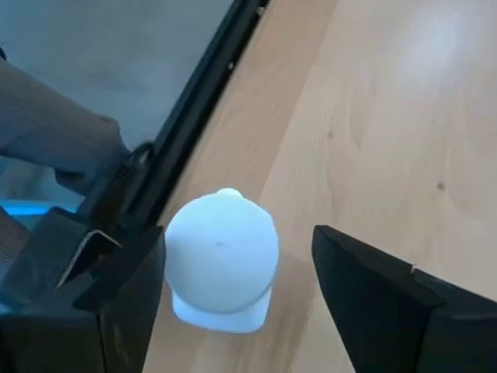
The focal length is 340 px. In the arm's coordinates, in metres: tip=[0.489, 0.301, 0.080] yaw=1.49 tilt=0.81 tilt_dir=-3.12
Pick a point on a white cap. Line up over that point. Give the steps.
White cap: pixel (221, 254)
Spot straight below the gripper: (246, 244)
Offset right in the image ≈ -0.009 m
Offset up in the image ≈ -0.004 m
Image right, in the arm's axes = (cos(yaw), sin(yaw)) = (cos(1.49), sin(1.49)) = (0.081, 0.997)
Image up, in the arm's axes = (-sin(yaw), cos(yaw)) = (-0.997, 0.081)
Move = offset right × image right + offset up × image up = -0.009 × (0.081, 0.997) + (-0.004) × (-0.997, 0.081) = (0.003, -0.009) m
Goal = tip + move = (0.489, 0.301) + (0.003, -0.009) = (0.492, 0.292) m
Length of the move = √(0.003² + (-0.009)²) = 0.009 m
Lined up to begin with (within 0.02 m)? 0.009 < 0.02, so yes
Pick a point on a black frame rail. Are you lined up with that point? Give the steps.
Black frame rail: pixel (196, 115)
Spot straight below the gripper: (246, 244)
Offset right in the image ≈ -0.032 m
Offset up in the image ≈ 0.113 m
Image right, in the arm's axes = (cos(yaw), sin(yaw)) = (cos(1.49), sin(1.49)) = (0.081, 0.997)
Image up, in the arm's axes = (-sin(yaw), cos(yaw)) = (-0.997, 0.081)
Move = offset right × image right + offset up × image up = -0.032 × (0.081, 0.997) + 0.113 × (-0.997, 0.081) = (-0.115, -0.023) m
Goal = tip + move = (0.489, 0.301) + (-0.115, -0.023) = (0.374, 0.278) m
Length of the move = √((-0.115)² + (-0.023)²) = 0.117 m
Lined up (within 0.02 m)? 0.117 ≥ 0.02, so no
